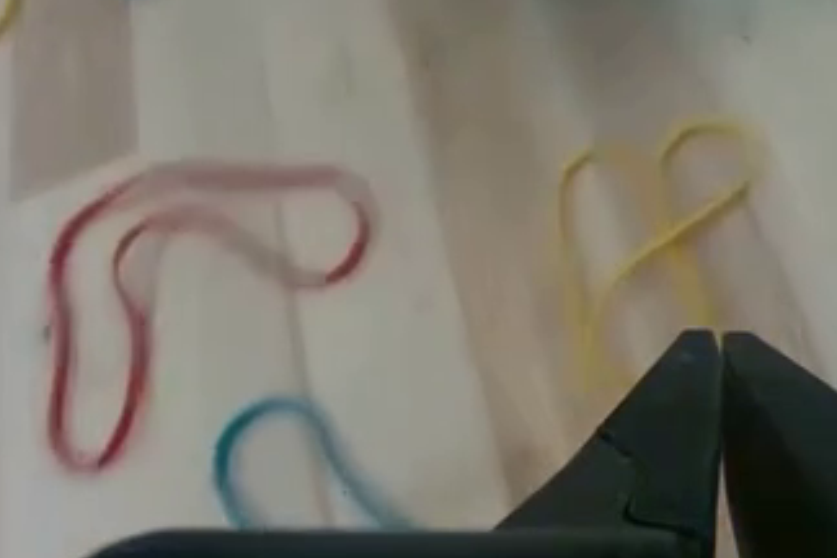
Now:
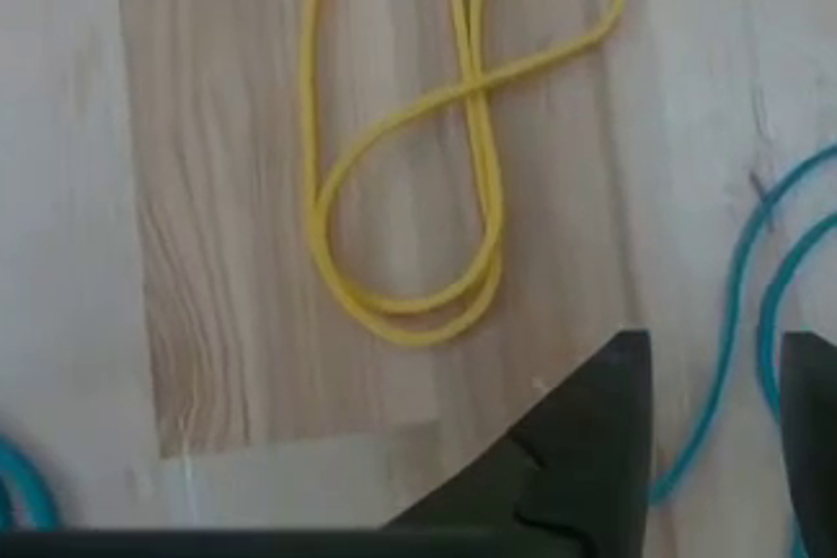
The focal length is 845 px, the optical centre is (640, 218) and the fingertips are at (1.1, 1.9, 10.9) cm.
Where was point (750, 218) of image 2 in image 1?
out of view
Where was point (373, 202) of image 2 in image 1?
[619, 333]
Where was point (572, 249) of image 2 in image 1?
[758, 328]
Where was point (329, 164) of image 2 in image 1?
[588, 308]
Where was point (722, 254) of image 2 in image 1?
out of view
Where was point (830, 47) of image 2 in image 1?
out of view
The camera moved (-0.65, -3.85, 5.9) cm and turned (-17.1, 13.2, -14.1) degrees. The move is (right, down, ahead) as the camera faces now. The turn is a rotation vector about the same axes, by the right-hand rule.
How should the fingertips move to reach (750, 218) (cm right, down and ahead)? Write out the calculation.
Match in image 1: out of view, so can't triangulate
Estimated depth ≈ 14.4 cm
Right of the camera = (x - centre x) * depth / focal length = (750 - 640) * 14.4 / 845 = 1.9 cm
Down from the camera = (y - centre y) * depth / focal length = (218 - 218) * 14.4 / 845 = 0.0 cm
Offset = (right, down, depth) - fingertips = (1.9, 0.0, 14.4) - (1.1, 1.9, 10.9) = (0.8, -1.9, 3.5) cm
Would the fingertips close on that exact spot? no
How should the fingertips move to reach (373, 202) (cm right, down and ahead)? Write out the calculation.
Match in image 1: (619, 333)
Lens distortion: small
Corrected for the turn = (619, 333) rotated by (17.1, -13.2, 14.1) degrees = (422, 46)
Parallax in y = 46 - 202 = -156 px
Pixels from centre = 46 - 218 = -172 px
Depth = (focal length * move down - pixels from centre * move ahead) / parallax = (845 * (-3.85) - (-172) * 5.9) / (-156) = (-3253.25 - (-1014.8)) / (-156) = -2238.45 / (-156) = 14.3 cm
Right of the camera = (x - centre x) * depth / focal length = (373 - 640) * 14.3 / 845 = -4.5 cm
Down from the camera = (y - centre y) * depth / focal length = (202 - 218) * 14.3 / 845 = -0.3 cm
Offset = (right, down, depth) - fingertips = (-4.5, -0.3, 14.3) - (1.1, 1.9, 10.9) = (-5.6, -2.2, 3.4) cm
Would the fingertips close on that exact spot? no
